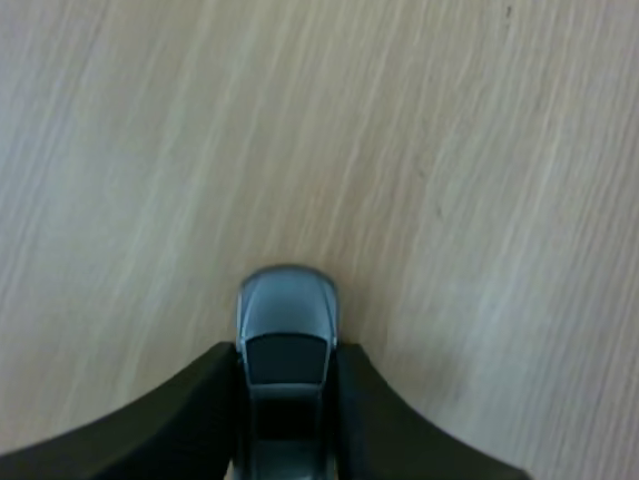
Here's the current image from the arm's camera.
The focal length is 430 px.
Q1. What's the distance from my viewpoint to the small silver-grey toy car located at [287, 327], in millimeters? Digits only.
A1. 102

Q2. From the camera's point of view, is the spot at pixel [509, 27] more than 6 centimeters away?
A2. yes

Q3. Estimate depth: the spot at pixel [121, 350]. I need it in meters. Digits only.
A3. 0.118

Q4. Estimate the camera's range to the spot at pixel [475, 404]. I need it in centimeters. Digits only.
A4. 11.9

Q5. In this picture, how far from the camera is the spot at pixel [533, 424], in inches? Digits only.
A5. 4.7

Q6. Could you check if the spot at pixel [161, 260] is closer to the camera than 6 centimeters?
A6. no

